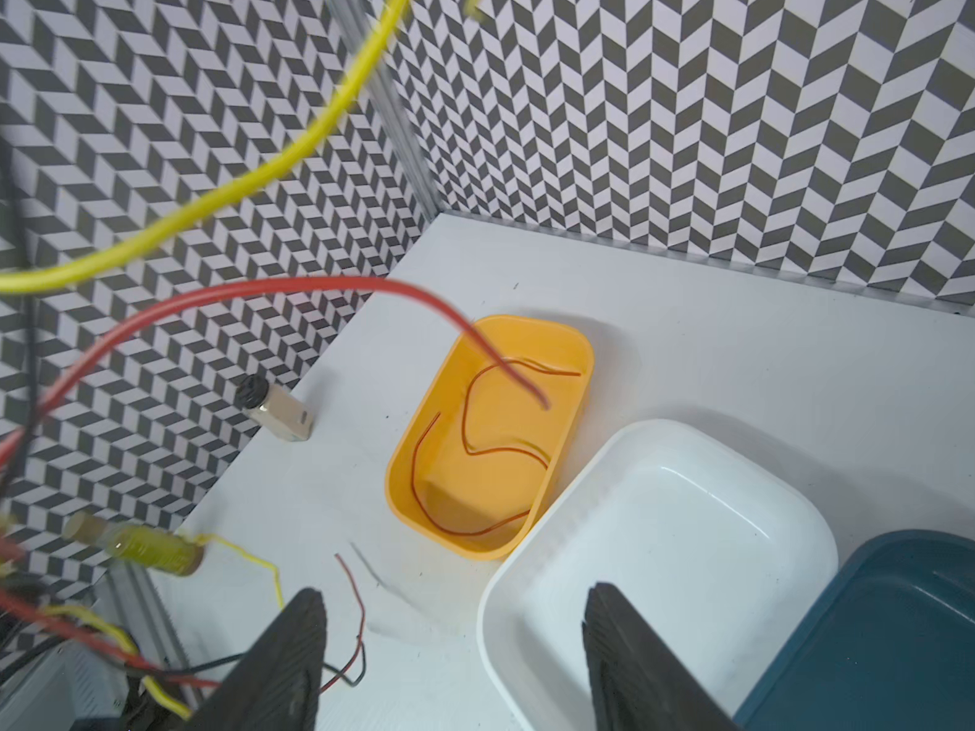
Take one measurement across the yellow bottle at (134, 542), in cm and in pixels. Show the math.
Real span ≈ 16.3 cm
Edge pixels: (67, 522), (200, 562)
Apparent span = sqrt((200 - 67)^2 + (562 - 522)^2) = 139 px
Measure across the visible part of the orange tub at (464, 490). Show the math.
Real span ≈ 16.3 cm
Edge pixels: (426, 394), (557, 462)
Apparent span = sqrt((557 - 426)^2 + (462 - 394)^2) = 148 px
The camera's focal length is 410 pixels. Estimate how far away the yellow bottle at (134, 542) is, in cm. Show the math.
Depth = focal length * real span / apparent span = 410 * 16.3 / 139 = 48.1 cm
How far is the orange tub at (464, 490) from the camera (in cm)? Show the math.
Depth = focal length * real span / apparent span = 410 * 16.3 / 148 = 45.2 cm
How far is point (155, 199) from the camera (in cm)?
51.1
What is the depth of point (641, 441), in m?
0.383
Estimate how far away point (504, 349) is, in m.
0.527
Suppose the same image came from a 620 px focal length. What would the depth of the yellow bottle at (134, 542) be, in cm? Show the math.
Depth = focal length * real span / apparent span = 620 * 16.3 / 139 = 72.7 cm
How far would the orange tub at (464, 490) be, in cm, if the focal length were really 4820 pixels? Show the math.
Depth = focal length * real span / apparent span = 4820 * 16.3 / 148 = 530.9 cm
